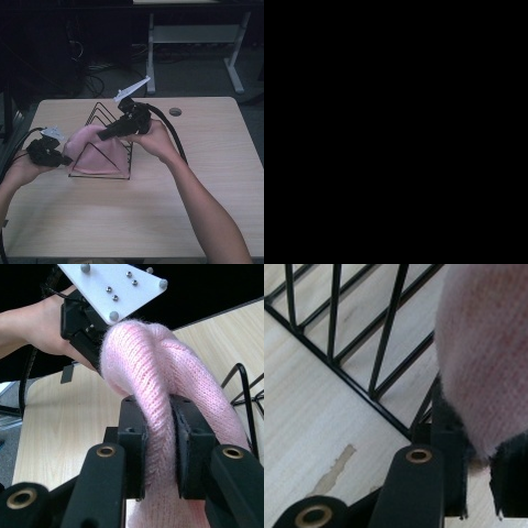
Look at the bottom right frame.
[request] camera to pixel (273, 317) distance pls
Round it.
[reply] 21 centimetres
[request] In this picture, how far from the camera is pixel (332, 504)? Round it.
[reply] 6 centimetres
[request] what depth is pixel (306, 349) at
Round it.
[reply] 20 centimetres
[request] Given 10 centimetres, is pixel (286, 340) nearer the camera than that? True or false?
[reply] false
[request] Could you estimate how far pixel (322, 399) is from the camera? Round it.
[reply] 19 centimetres
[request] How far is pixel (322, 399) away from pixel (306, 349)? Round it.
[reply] 3 centimetres
